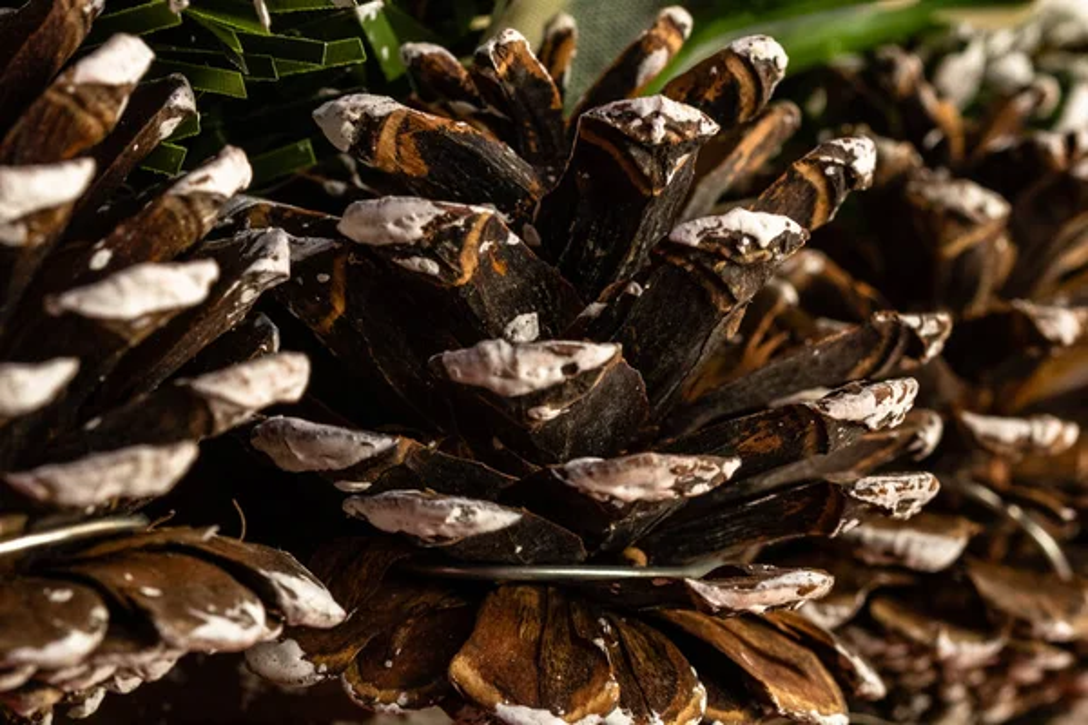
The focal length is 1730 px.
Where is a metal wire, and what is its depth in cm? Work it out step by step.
Position in the image: (557, 571)
Edge pixels: (405, 568), (720, 564)
Size in pixels = sqrt((720 - 405)^2 + (568 - 564)^2) = 315 px
True size: about 2.4 cm
Depth = focal length * true size / size in pixels = 1730 * 2.4 / 315 = 13.2 cm
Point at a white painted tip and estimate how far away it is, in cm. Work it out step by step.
Position in the image: (646, 475)
Edge pixels: (559, 479), (738, 466)
Size in pixels = sqrt((738 - 559)^2 + (479 - 466)^2) = 179 px
True size: about 1.3 cm
Depth = focal length * true size / size in pixels = 1730 * 1.3 / 179 = 12.6 cm
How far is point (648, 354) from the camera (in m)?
0.13
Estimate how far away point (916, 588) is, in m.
0.18
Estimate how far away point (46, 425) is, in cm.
11.7
